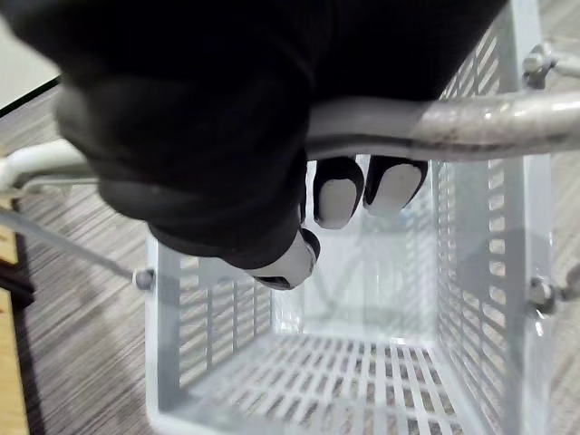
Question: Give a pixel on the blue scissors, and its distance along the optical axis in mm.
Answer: The camera can't see the blue scissors from here.

Question: Give a pixel on a pale grey basket, and its distance along the optical axis in mm.
Answer: (x=217, y=317), 303 mm

Question: Is a dull silver-grey handle visible?
Answer: Yes.

